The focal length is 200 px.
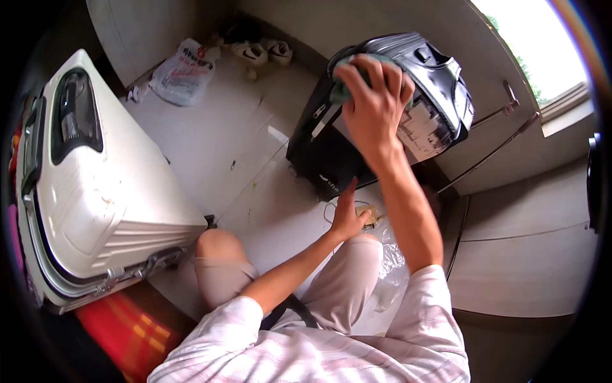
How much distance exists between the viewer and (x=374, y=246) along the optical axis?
468 mm

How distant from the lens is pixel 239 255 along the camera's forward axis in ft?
1.272

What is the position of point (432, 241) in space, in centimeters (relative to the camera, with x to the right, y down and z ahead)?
(20.9, 9.2, 26.1)

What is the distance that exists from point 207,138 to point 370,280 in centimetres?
83.5

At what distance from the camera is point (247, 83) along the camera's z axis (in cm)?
88.1

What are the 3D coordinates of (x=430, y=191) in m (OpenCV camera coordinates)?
(0.699, 0.037, 0.926)

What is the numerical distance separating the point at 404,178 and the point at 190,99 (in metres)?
0.957

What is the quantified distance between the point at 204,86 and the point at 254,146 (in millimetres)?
438

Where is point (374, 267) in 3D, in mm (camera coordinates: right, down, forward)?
(186, 224, 469)

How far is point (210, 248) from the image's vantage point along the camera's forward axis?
13.81 inches

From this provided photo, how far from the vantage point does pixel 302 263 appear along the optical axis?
1.320 feet

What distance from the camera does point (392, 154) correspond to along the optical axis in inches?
9.96

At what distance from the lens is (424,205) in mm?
266

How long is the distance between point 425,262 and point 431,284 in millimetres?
45

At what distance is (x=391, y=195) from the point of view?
279 mm

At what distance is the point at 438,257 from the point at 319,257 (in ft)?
0.817

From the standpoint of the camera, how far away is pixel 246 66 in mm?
874
